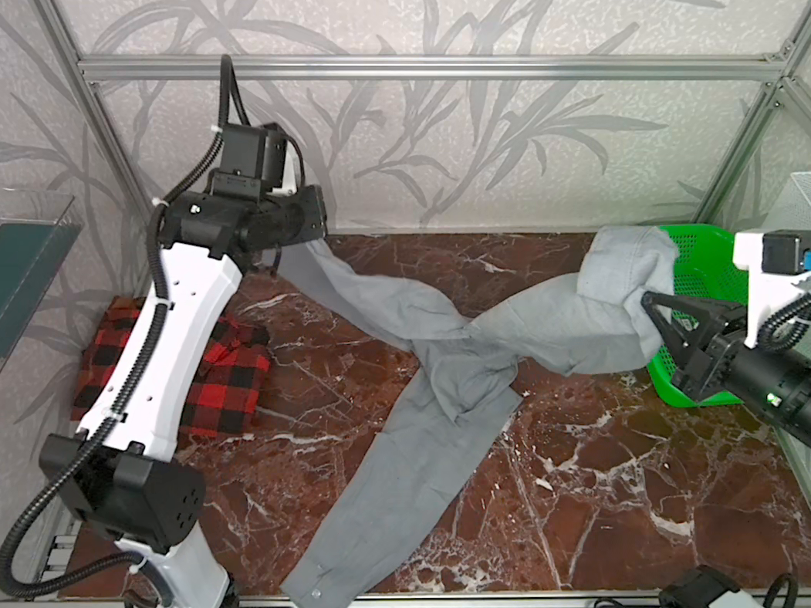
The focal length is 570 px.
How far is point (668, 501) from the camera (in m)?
0.883
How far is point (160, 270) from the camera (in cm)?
50.2
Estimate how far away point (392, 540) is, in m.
0.840
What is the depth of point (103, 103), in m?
1.022
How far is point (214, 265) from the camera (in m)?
0.501
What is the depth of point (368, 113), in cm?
107.0
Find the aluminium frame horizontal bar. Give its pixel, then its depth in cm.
(89, 65), 96.4 cm
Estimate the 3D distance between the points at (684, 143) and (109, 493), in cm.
113.1
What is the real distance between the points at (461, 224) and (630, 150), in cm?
38.3
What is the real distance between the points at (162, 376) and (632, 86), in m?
0.944
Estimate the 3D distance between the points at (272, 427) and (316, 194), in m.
0.460
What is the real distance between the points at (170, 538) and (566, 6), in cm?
92.1
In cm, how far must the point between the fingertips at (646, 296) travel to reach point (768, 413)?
14.5
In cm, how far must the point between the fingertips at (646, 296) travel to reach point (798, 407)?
15.8
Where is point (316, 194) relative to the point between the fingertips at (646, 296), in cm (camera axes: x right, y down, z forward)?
-33.9, -12.0, 13.7
